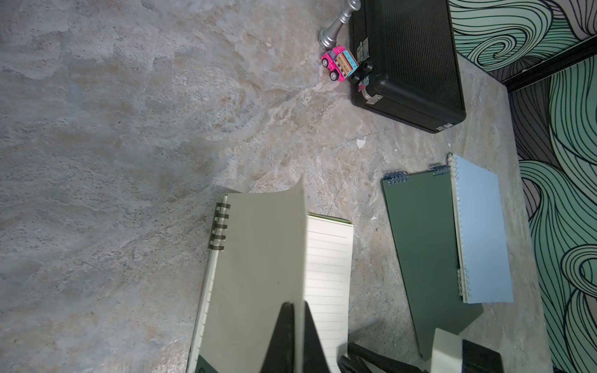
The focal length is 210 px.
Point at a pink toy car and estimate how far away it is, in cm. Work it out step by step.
Pixel: (336, 60)
Endpoints: (331, 50), (347, 76)
Size in pixels = sqrt((347 - 331)**2 + (76 - 50)**2) = 31 px
True size ~ 4.3 cm
Depth = focal length * true size / size in pixels = 210 * 4.3 / 31 = 29.1 cm
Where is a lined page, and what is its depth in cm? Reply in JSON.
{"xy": [328, 233], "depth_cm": 28.1}
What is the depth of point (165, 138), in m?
0.219
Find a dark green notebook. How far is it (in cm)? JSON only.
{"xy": [419, 205], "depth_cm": 36.6}
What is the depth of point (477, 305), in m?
0.390
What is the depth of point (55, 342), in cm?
16.3
